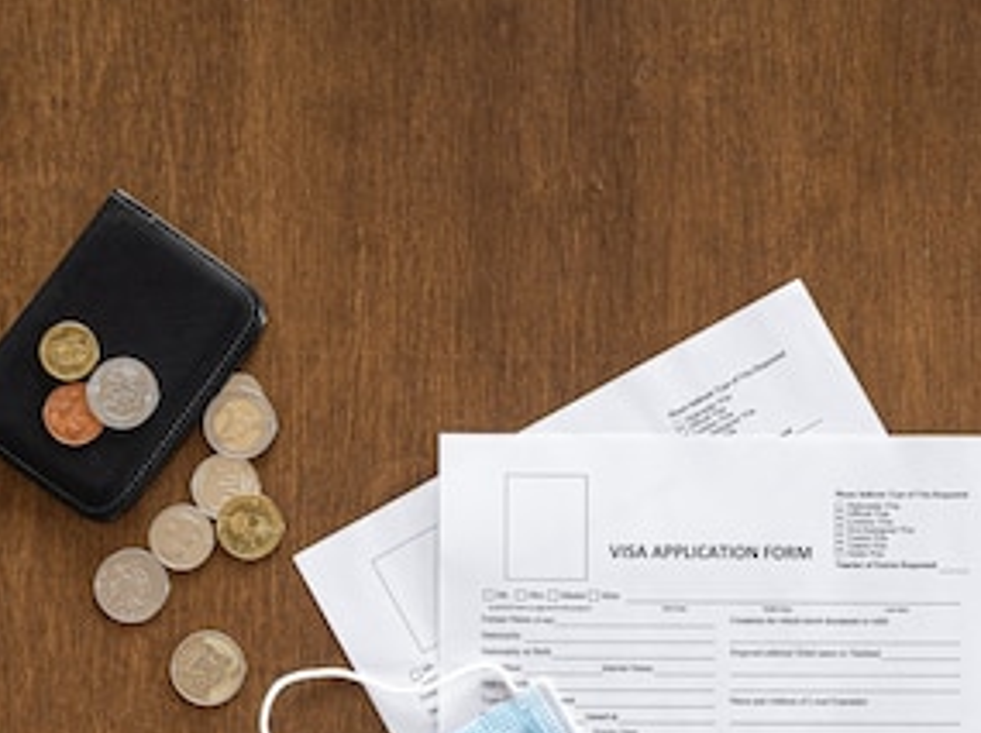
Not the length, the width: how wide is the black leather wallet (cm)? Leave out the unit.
7.2
